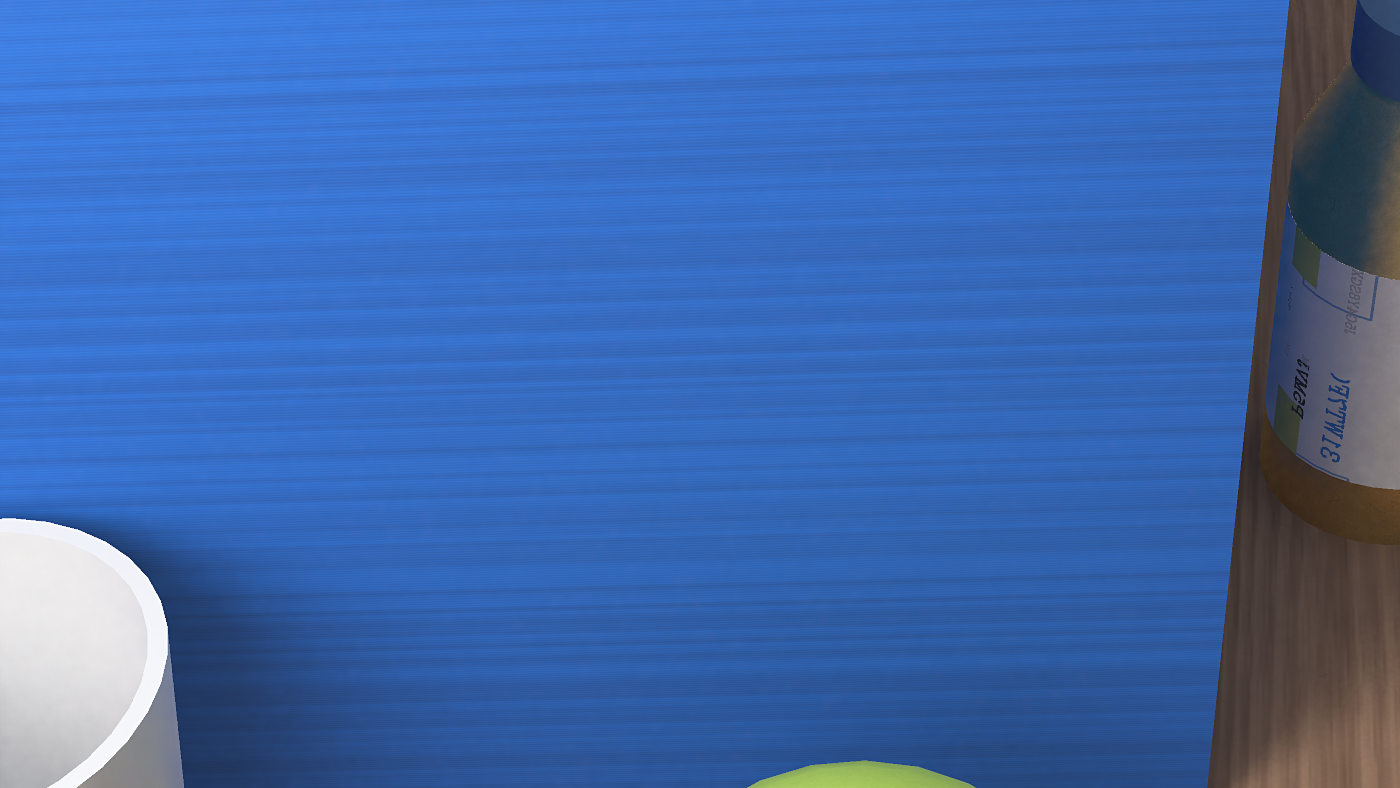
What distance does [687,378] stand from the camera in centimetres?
40.4

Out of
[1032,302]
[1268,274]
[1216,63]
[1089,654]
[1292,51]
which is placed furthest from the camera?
[1292,51]

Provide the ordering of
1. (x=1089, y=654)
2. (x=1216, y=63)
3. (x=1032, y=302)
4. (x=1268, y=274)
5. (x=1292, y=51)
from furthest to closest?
(x=1292, y=51) > (x=1268, y=274) > (x=1089, y=654) > (x=1032, y=302) > (x=1216, y=63)

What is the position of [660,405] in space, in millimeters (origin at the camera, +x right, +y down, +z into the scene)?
(-6, 2, 408)

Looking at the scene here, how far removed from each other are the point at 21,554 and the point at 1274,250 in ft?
0.943

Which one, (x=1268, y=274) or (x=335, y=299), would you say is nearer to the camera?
(x=335, y=299)

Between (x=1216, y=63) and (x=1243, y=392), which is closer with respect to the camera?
(x=1216, y=63)

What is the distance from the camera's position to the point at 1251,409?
54.5 cm

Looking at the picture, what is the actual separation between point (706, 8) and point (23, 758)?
18.4 cm

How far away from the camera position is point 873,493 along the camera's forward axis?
0.420 metres

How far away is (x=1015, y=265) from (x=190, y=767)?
0.178m

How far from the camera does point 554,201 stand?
0.382 m

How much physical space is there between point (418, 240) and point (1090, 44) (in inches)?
3.95

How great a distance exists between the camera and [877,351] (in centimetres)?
40.0

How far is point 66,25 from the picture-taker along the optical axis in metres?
0.364

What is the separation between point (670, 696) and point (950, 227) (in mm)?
110

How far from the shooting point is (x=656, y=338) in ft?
1.310

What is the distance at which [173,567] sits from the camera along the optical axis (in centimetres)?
43.5

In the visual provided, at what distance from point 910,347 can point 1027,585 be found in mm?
55

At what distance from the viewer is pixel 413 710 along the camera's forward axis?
457mm

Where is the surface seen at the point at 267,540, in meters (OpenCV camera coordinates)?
(-0.070, 0.024, 0.430)

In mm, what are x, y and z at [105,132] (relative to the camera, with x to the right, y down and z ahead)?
(-84, -37, 376)
